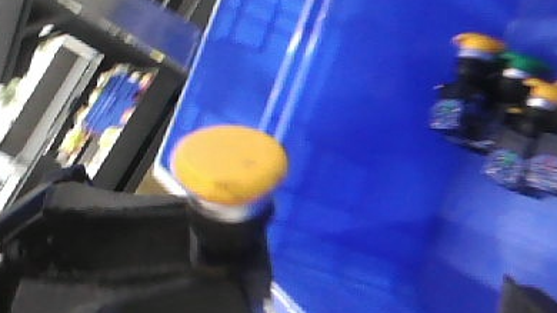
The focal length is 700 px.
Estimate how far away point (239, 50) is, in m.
1.002
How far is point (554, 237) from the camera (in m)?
0.468
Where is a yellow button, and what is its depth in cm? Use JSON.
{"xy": [227, 163], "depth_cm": 22.6}
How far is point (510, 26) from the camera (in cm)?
58.9
